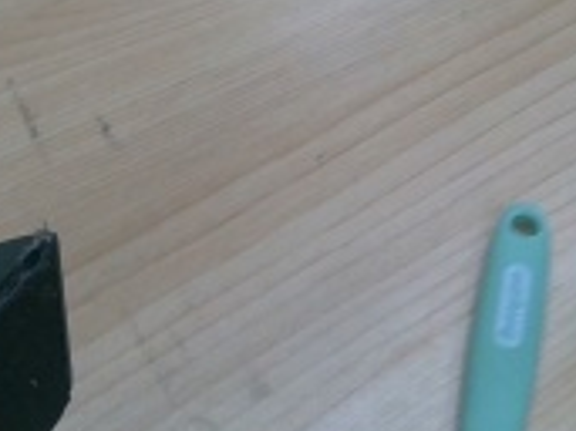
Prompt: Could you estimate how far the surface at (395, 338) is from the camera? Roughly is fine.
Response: 20 cm

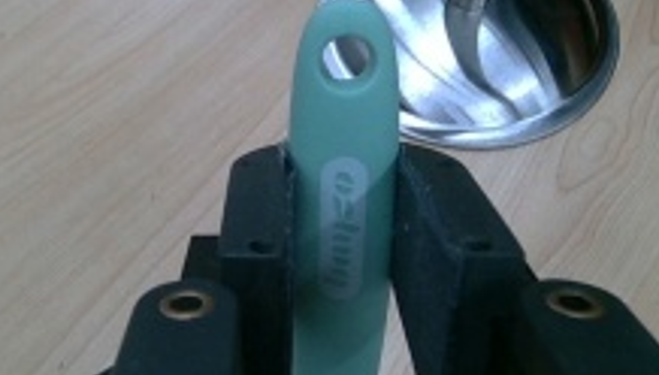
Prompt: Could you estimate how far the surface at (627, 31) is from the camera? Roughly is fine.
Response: 33 cm

